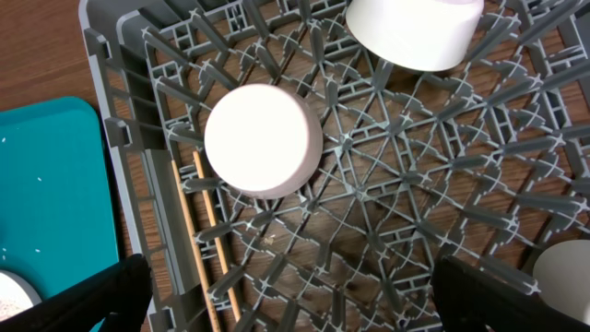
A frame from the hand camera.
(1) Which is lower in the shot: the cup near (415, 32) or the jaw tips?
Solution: In the shot, the jaw tips appear lower than the cup near (415, 32).
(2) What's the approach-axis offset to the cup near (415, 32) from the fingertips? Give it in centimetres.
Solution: 19.0 cm forward.
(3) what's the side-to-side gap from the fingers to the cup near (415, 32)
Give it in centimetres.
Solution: Should be 9.7 cm to the right.
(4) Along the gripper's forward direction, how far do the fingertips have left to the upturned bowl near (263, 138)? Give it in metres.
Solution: About 0.181 m, forward only.
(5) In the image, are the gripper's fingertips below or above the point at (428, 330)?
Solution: The gripper's fingertips appear above the point at (428, 330) in the image.
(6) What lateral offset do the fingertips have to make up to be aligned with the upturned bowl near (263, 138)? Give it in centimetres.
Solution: Looks like 2.7 cm to the left.
